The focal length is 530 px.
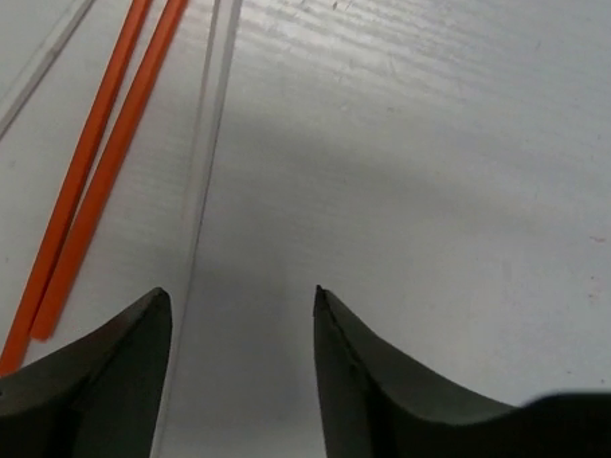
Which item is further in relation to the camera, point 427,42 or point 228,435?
point 228,435

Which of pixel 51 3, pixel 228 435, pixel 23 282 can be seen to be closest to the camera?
pixel 51 3

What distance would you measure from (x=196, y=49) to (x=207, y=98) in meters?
0.016

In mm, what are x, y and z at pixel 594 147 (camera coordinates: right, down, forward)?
(96, -27, 184)

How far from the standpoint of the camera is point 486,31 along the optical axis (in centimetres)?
17.2

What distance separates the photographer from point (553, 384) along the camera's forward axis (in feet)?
0.677

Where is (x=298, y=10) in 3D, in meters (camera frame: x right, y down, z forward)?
(-0.002, -0.068, 0.166)

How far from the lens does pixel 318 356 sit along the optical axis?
0.136 m

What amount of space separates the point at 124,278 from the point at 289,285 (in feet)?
0.194

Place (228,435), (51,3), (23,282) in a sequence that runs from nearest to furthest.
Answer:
(51,3) < (23,282) < (228,435)

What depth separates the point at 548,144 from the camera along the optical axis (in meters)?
0.182

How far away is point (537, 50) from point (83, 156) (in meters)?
0.151

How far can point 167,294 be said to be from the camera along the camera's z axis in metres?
0.139

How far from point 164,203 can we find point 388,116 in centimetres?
8.0

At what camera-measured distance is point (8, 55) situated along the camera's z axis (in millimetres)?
162

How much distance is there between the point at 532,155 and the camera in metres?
0.183

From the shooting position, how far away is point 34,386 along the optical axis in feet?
0.251

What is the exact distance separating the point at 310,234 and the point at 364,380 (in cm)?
10.2

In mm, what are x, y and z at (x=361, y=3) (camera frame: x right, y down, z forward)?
(17, -70, 167)

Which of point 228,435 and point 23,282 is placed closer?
point 23,282

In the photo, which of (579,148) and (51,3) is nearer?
(51,3)

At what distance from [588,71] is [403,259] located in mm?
84

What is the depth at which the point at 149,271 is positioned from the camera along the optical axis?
0.602ft
